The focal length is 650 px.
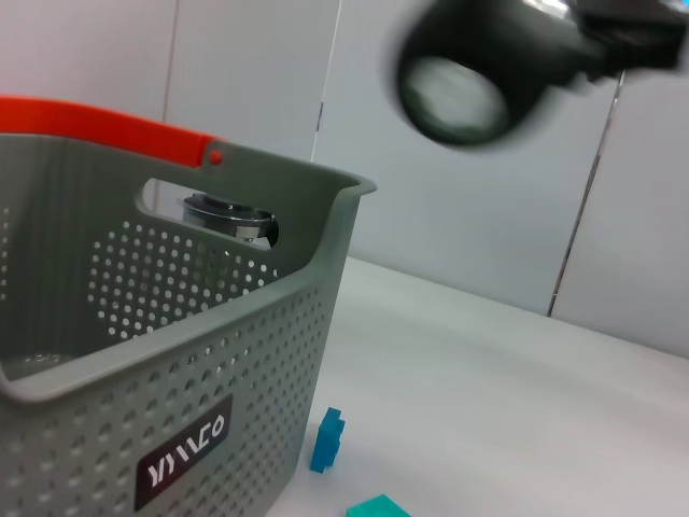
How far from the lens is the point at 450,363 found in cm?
66.0

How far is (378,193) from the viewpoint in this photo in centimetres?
95.0

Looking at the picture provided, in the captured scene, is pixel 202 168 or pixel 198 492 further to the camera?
pixel 202 168

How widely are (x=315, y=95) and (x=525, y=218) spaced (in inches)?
13.28

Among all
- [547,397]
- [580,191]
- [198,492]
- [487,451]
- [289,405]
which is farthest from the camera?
[580,191]

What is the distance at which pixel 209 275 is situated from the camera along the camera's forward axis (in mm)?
451

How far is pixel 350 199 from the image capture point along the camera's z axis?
324 mm

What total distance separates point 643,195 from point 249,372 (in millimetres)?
678

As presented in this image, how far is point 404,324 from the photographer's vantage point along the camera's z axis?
741 mm

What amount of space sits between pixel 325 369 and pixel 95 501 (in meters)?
0.386

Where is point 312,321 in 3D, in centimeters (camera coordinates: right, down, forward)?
(-1.3, 3.1, 34.6)

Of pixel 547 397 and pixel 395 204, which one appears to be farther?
pixel 395 204

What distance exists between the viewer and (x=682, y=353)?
0.826m

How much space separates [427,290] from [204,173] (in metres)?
0.507

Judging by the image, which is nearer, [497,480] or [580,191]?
[497,480]

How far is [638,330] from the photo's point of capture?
2.749 ft

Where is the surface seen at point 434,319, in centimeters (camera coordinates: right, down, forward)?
(11.4, 6.7, 77.7)

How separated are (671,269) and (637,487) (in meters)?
0.394

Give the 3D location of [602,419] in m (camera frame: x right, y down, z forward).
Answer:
(0.242, 0.143, 0.605)

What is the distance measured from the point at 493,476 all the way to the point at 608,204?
47.1 cm

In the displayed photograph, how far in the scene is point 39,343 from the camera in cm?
48.5

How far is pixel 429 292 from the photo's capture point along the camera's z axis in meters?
0.881

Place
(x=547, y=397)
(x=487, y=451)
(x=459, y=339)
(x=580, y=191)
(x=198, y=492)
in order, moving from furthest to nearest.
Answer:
(x=580, y=191)
(x=459, y=339)
(x=547, y=397)
(x=487, y=451)
(x=198, y=492)
